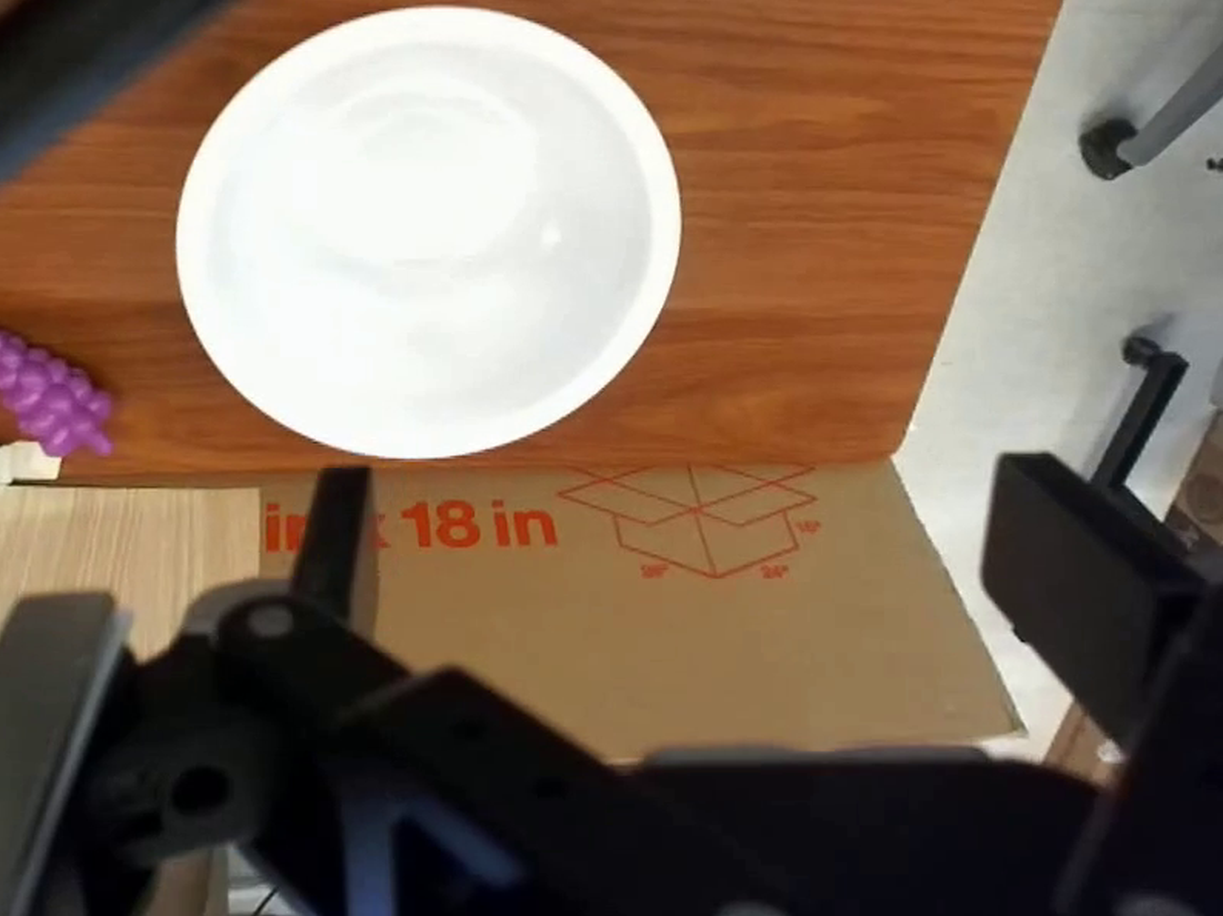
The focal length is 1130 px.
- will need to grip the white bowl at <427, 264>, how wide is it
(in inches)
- About 8.1 inches.
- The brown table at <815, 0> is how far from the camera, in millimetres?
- About 498 millimetres.
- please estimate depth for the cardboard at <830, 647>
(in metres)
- About 0.571 metres.
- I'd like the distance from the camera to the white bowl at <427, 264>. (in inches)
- About 21.4 inches.
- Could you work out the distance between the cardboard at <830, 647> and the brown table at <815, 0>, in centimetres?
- About 31.3 centimetres.
